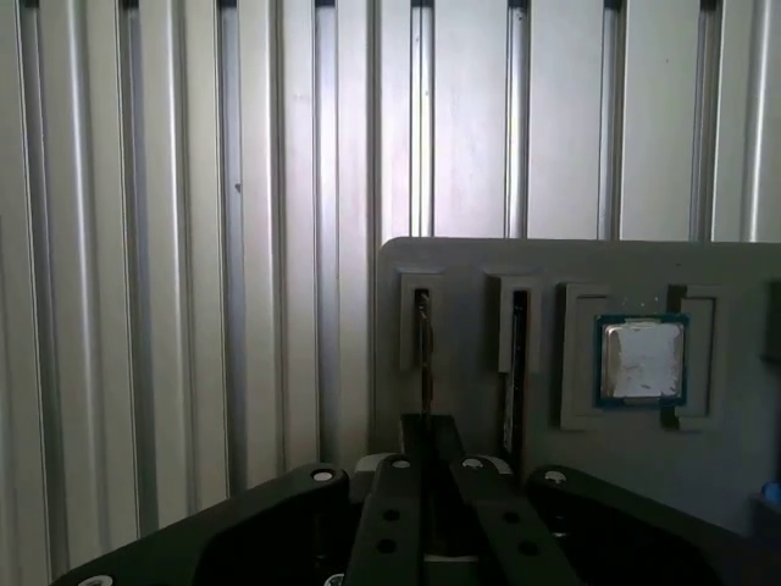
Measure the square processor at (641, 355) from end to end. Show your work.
Actual size ~ 3.6 cm
Endpoints: (641, 316), (641, 405)
Size in the image = 405 - 316 = 89 px
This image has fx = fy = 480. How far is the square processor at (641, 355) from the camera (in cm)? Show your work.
Distance = focal length * actual size / size in the image = 480 * 3.6 / 89 = 19.4 cm
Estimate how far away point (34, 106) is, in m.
0.197
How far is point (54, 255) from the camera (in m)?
0.201
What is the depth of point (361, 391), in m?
0.205
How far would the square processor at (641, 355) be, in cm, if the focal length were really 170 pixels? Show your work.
Distance = focal length * actual size / size in the image = 170 * 3.6 / 89 = 6.9 cm
